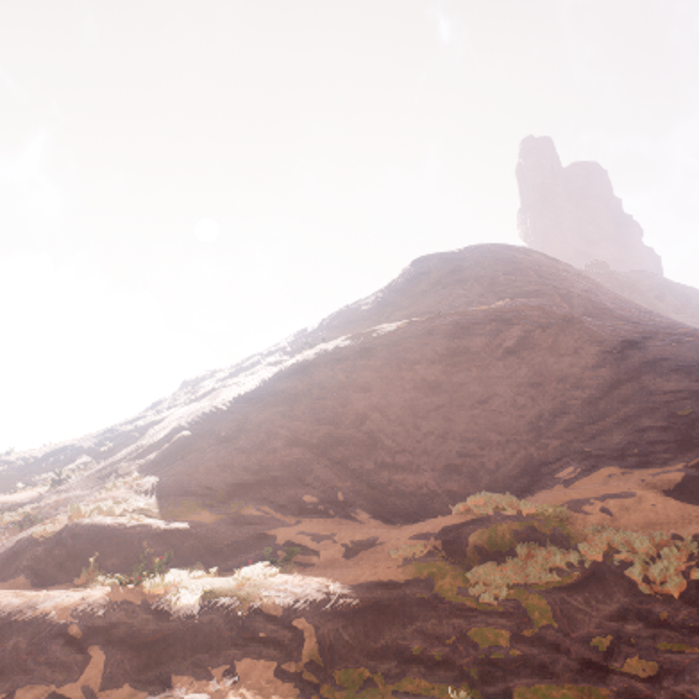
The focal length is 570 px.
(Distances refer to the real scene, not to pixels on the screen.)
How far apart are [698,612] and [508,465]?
323 inches

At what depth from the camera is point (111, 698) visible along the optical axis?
733 centimetres

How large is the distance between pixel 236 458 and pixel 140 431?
1531cm

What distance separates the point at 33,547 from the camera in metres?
12.9

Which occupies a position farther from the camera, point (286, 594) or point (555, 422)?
point (555, 422)

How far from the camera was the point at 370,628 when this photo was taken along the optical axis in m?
7.88

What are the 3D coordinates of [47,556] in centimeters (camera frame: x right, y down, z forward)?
(-657, 450, 1239)

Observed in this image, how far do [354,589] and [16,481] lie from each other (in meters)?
25.9

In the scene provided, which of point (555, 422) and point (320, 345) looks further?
point (320, 345)

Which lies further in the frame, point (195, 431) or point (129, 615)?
point (195, 431)

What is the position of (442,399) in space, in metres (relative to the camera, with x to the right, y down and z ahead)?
(2.80, 1.54, 17.71)

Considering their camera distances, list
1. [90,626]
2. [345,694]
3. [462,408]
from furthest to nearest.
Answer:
1. [462,408]
2. [90,626]
3. [345,694]

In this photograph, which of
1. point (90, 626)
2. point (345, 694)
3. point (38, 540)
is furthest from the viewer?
point (38, 540)

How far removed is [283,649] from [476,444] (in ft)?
31.9

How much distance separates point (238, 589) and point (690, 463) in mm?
9152

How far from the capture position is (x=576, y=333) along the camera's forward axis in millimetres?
18641

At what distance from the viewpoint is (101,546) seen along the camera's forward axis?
12238 mm

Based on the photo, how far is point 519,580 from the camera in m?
8.40

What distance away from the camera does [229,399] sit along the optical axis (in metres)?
20.0

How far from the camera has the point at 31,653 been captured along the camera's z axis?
27.6ft

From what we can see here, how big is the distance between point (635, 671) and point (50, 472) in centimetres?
2839

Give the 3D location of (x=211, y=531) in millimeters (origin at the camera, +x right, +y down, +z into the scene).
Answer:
(-2997, 3940, 12453)

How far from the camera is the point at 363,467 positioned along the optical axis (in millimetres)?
15612
